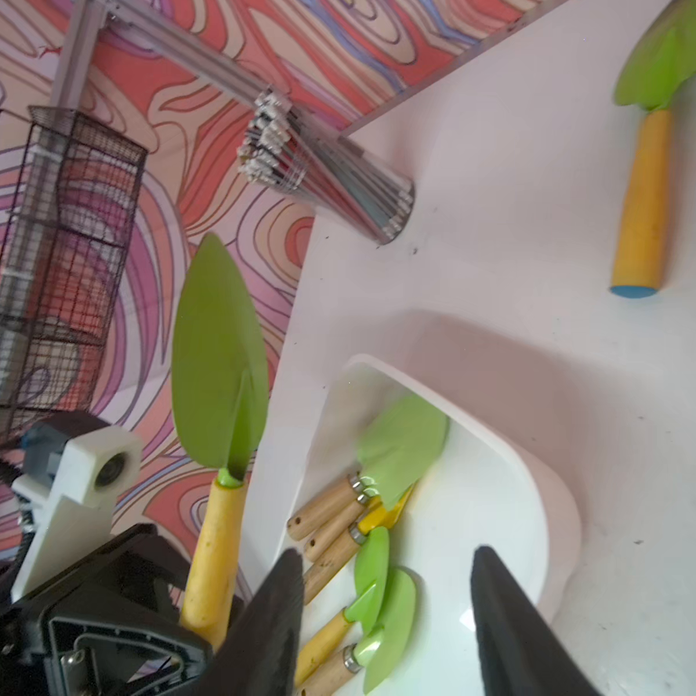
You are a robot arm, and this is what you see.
After a left-right flip of the image, is the handle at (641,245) to the left or right of the blade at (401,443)? Return JSON.
Answer:
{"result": "left"}
In the camera's view, which way would the pointed green shovel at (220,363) need to slide to line up with the blade: left or right? Return JSON.
Answer:
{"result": "right"}
Pushing a blind up over this picture from the bottom, which disappears first: the handle or the pointed green shovel? Return JSON.
Answer:
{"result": "the pointed green shovel"}
Which has less clearance from the photo's bottom edge, the handle or the blade? Return JSON.
Answer:
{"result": "the blade"}
If crop_x is updated from the handle's center x to the pointed green shovel's center x, does the crop move toward the left or right? Return JSON.
Answer:
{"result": "left"}
A robot must accept the correct claim about distance to the camera. Which does it accept: the blade is nearer or the handle is nearer? Return JSON.
Answer:
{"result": "the handle is nearer"}
